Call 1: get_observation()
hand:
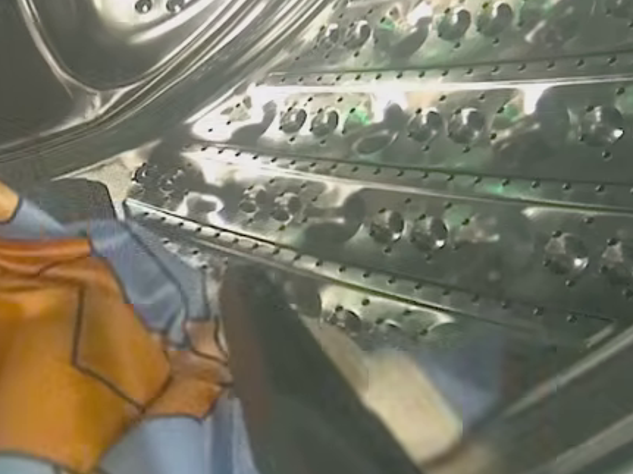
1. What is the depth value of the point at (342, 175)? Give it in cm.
Roughly 32.7 cm from the viewpoint.
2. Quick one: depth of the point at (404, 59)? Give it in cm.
It's 33.1 cm away.
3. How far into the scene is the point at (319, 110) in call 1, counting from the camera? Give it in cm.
34.9 cm from the camera.
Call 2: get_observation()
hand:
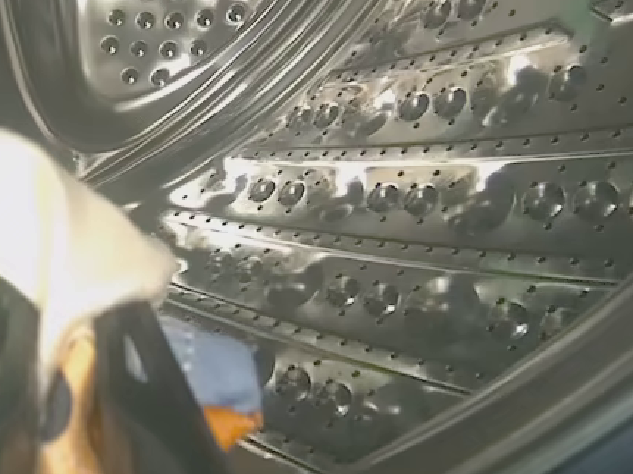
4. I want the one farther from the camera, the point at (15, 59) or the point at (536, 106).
The point at (15, 59), I'd say.
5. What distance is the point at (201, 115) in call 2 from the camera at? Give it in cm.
Maybe 39.9 cm.
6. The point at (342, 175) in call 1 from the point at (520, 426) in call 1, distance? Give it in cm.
17.8 cm or so.
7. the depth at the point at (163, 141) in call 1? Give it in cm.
Roughly 38.5 cm from the viewpoint.
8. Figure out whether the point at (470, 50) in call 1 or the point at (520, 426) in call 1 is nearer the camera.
The point at (520, 426) in call 1 is closer.
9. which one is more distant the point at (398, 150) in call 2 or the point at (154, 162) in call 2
It would be the point at (154, 162) in call 2.
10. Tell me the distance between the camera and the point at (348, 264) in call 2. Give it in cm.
31.3 cm or so.
